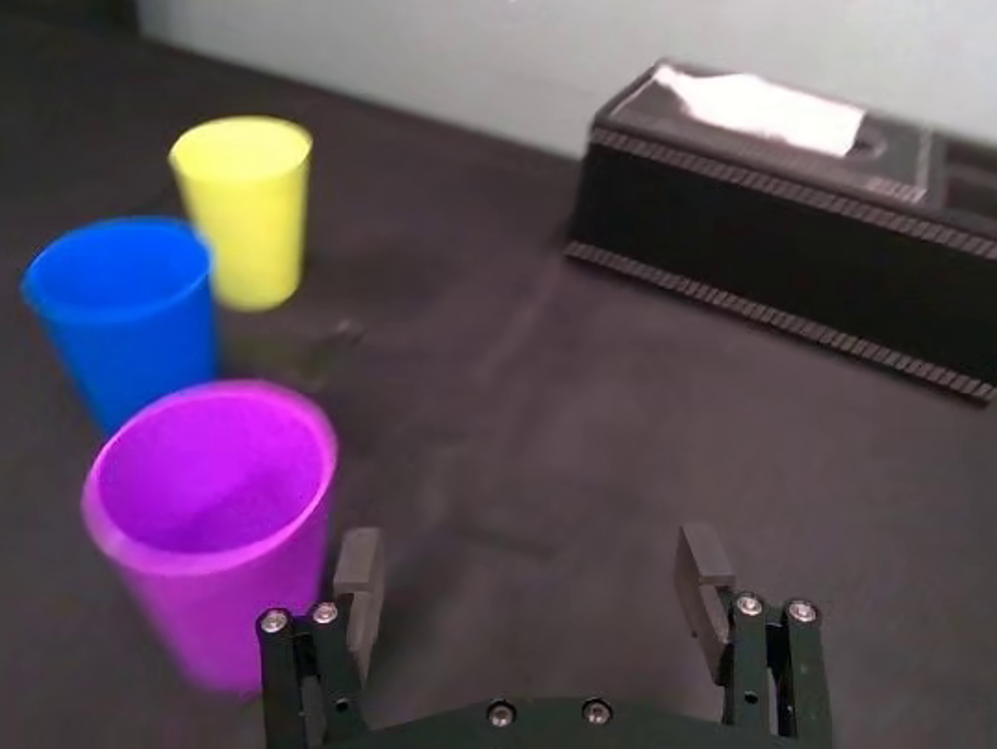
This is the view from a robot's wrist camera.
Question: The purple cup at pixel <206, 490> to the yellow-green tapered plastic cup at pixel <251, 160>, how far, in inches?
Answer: 8.0 inches.

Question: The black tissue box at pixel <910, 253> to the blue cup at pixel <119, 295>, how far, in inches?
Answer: 14.2 inches.

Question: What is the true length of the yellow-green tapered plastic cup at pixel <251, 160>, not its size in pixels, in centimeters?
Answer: 9.9 centimeters.

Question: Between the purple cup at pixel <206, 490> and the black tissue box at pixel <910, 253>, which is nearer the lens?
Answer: The purple cup.

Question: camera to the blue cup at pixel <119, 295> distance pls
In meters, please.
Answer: 0.303 meters.

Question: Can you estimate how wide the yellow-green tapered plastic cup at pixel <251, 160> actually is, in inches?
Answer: 2.1 inches.

